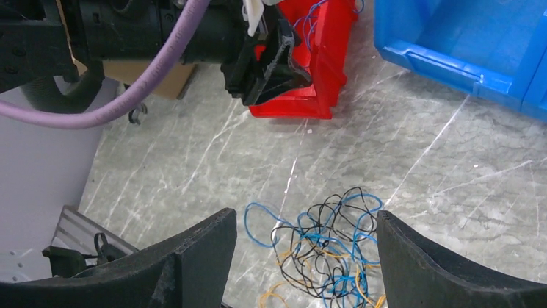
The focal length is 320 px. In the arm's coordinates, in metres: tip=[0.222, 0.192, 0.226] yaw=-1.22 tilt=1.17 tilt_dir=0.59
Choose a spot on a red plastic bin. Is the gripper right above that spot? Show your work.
Red plastic bin: at (308, 102)
Going straight down, the gripper lands at: (414, 234)
Offset right in the image ≈ -0.100 m
Offset up in the image ≈ 0.152 m
Image right, in the arm's axes = (cos(yaw), sin(yaw)) = (cos(-1.22), sin(-1.22)) = (0.344, -0.939)
Image up, in the arm's axes = (-sin(yaw), cos(yaw)) = (0.939, 0.344)
Move = offset right × image right + offset up × image up = -0.100 × (0.344, -0.939) + 0.152 × (0.939, 0.344) = (0.108, 0.146) m
Target = tip + move = (0.222, 0.192) + (0.108, 0.146) = (0.330, 0.338) m
Distance to move = √(0.108² + 0.146²) = 0.182 m
Lined up (within 0.02 m)? 0.182 ≥ 0.02, so no
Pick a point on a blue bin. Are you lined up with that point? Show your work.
Blue bin: at (472, 43)
Going straight down, the gripper lands at: (414, 234)
Offset right in the image ≈ 0.076 m
Offset up in the image ≈ 0.197 m
Image right, in the arm's axes = (cos(yaw), sin(yaw)) = (cos(-1.22), sin(-1.22)) = (0.344, -0.939)
Image up, in the arm's axes = (-sin(yaw), cos(yaw)) = (0.939, 0.344)
Move = offset right × image right + offset up × image up = 0.076 × (0.344, -0.939) + 0.197 × (0.939, 0.344) = (0.211, -0.004) m
Target = tip + move = (0.222, 0.192) + (0.211, -0.004) = (0.433, 0.188) m
Distance to move = √(0.211² + (-0.004)²) = 0.211 m
Lined up (within 0.02 m)? 0.211 ≥ 0.02, so no
